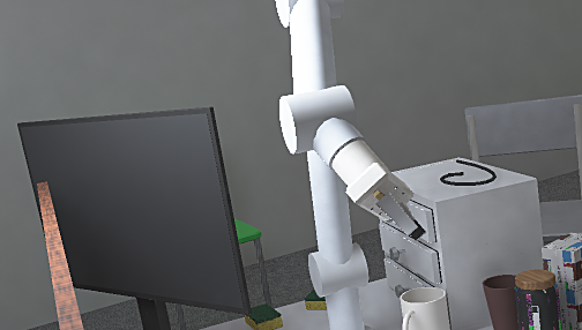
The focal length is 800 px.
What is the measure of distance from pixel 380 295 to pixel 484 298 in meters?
0.311

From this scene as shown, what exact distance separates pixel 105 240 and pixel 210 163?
0.372 m

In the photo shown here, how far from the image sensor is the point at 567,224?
2.714 meters

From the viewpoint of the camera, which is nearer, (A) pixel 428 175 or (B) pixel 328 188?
(B) pixel 328 188

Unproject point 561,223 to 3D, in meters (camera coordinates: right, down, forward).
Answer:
(0.925, 0.199, 2.737)

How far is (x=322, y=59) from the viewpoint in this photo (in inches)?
45.50

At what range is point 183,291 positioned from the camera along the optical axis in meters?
1.450

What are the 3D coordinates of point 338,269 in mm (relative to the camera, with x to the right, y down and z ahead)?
(85, 184, 1407)

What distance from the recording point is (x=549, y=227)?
8.891 feet

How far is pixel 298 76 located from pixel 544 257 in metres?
0.560

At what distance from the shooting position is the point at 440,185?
1.554 metres

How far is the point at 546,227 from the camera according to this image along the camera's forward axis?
106.86 inches

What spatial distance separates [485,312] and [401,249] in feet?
0.691

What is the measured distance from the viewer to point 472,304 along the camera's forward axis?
1478 millimetres

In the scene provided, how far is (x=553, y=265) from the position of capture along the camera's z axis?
1.363 meters
